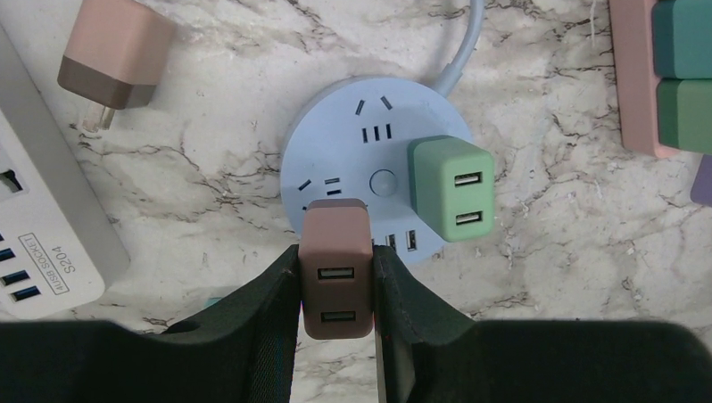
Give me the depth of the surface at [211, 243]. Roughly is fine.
23 cm
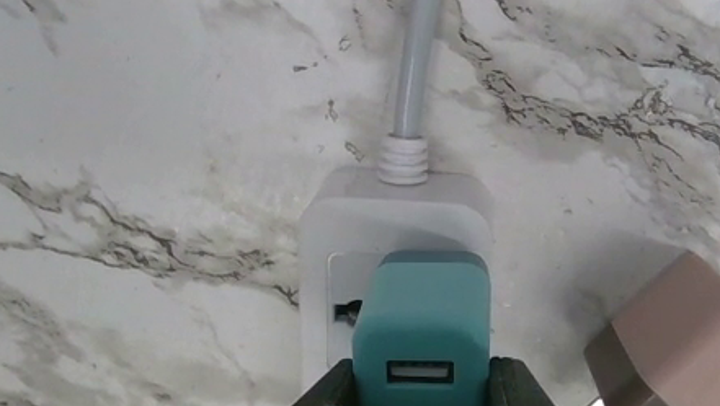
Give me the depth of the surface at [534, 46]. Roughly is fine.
19 cm
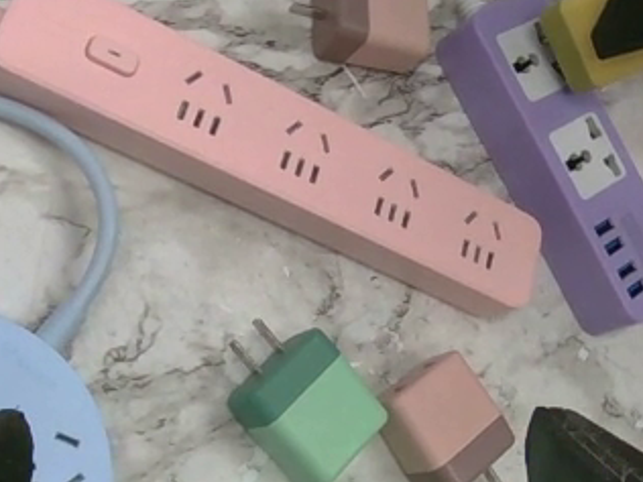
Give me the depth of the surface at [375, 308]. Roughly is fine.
37 cm
